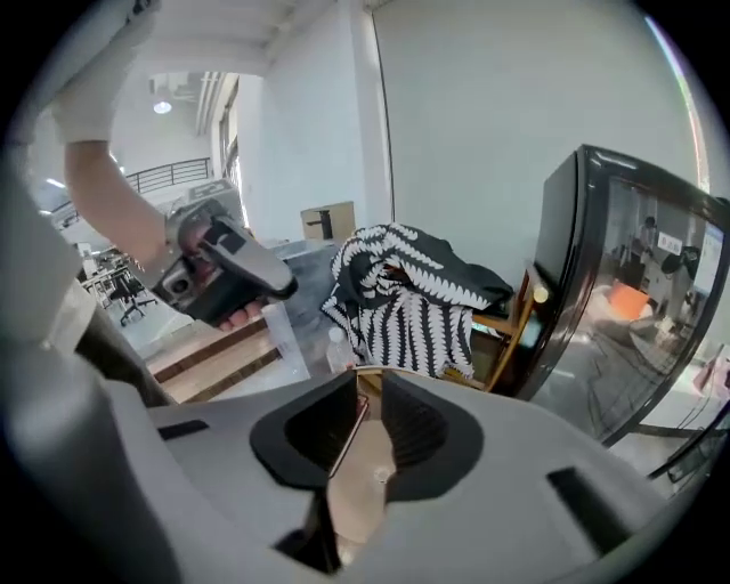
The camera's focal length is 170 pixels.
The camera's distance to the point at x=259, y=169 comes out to 1598 mm.
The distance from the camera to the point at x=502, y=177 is 595 mm.
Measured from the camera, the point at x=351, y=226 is 977 mm away.
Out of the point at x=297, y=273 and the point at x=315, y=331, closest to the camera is the point at x=297, y=273.
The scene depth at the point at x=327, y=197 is 1045 mm.
